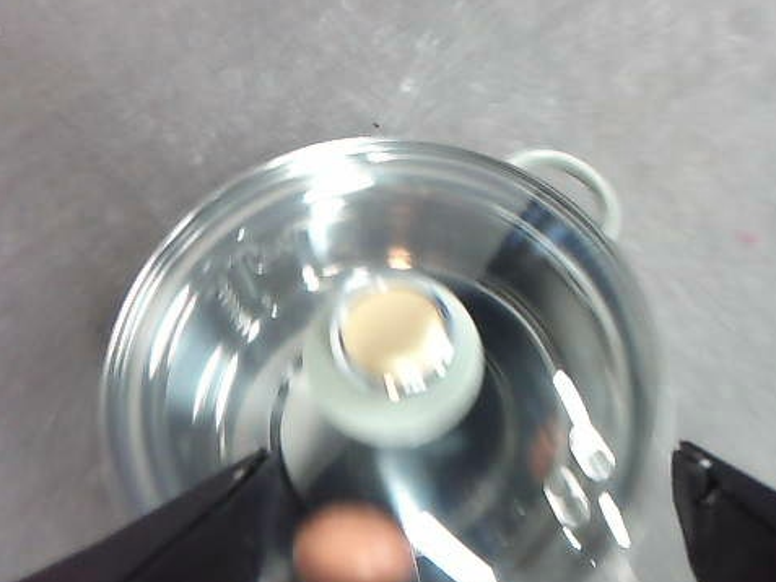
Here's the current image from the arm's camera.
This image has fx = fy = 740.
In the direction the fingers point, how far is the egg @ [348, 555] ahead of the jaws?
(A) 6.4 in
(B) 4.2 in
(A)

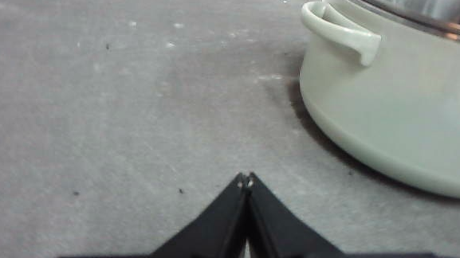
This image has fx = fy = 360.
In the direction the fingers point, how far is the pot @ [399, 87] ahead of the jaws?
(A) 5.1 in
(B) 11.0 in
(A)

